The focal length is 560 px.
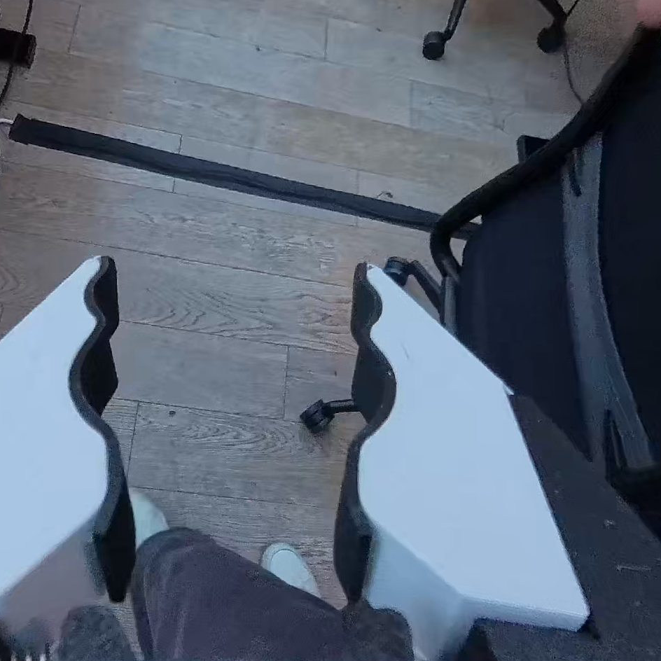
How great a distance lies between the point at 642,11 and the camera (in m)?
0.195

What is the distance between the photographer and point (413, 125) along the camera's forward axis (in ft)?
5.119

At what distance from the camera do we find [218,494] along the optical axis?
1.085m

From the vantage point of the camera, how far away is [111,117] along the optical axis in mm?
1265

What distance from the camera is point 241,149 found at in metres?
1.357

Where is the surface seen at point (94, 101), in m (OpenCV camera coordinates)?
(-0.576, -0.551, 1.264)

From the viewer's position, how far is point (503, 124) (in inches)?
65.51

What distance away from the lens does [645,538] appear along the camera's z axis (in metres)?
0.077

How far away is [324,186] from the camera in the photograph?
4.605ft

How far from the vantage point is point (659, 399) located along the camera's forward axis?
1.909ft
